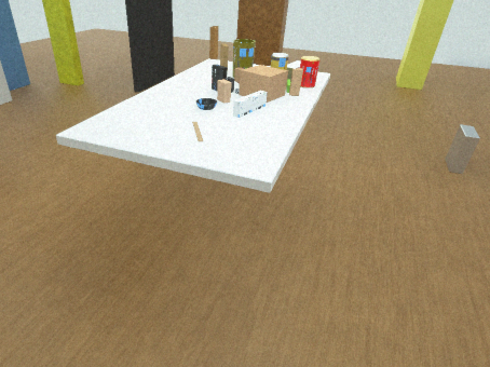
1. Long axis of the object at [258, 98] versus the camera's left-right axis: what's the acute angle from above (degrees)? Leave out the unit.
54
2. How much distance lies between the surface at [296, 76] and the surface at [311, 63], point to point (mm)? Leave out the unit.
131
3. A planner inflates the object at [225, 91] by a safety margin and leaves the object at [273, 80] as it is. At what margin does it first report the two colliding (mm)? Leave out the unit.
75
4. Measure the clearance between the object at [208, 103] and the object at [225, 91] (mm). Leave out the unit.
42
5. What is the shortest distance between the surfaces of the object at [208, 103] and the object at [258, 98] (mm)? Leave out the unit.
76
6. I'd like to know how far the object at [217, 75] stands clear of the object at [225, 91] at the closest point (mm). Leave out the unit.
64
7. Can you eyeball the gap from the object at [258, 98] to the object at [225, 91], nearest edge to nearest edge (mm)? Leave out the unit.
88
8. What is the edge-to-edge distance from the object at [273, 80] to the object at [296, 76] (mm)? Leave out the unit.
18
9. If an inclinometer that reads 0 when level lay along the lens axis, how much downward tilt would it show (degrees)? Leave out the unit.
31
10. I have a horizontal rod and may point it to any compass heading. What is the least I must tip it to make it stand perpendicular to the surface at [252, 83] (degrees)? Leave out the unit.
0
